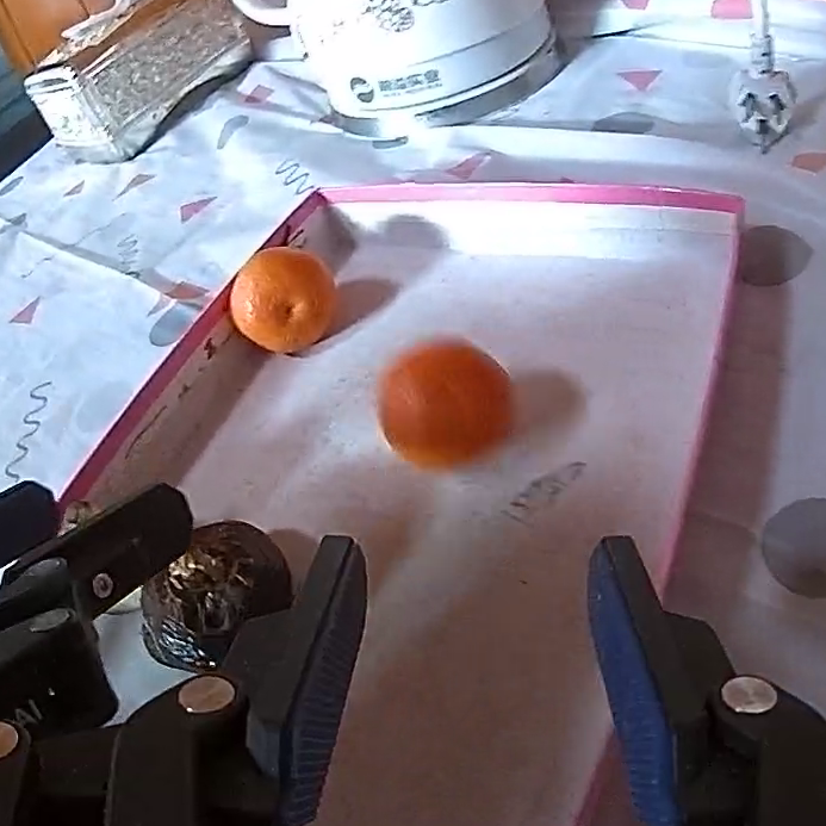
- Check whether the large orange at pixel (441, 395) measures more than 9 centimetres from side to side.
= no
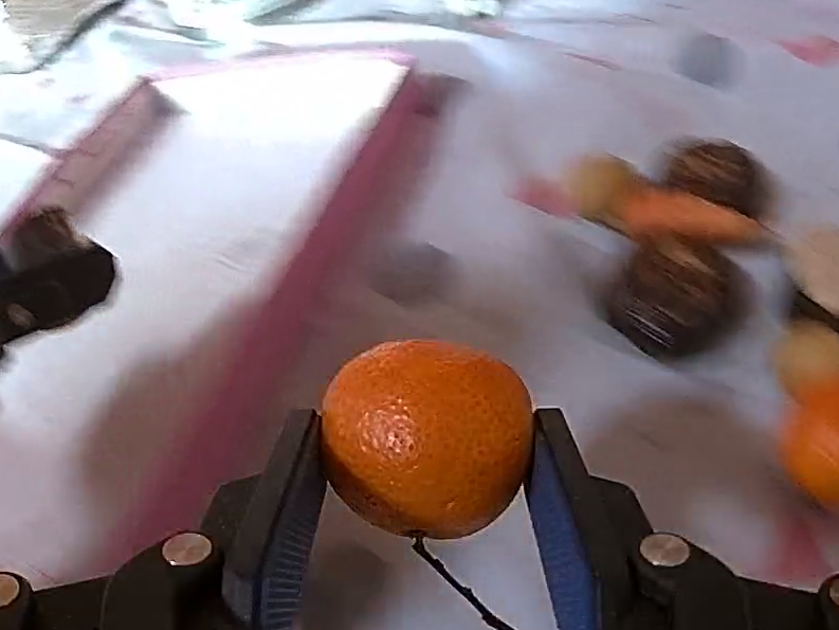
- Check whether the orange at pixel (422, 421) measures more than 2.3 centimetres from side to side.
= yes
